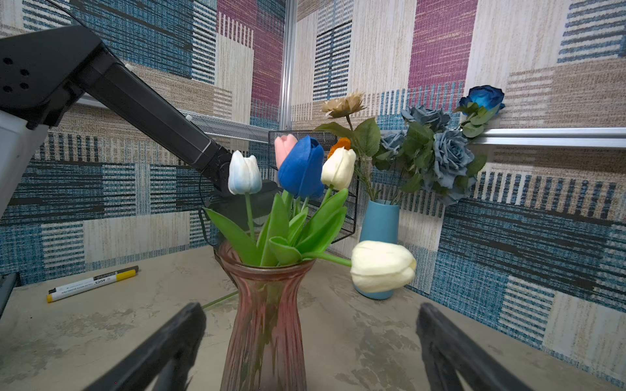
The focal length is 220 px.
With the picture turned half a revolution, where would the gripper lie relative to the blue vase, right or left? right
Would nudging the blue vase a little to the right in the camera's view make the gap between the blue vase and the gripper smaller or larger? larger
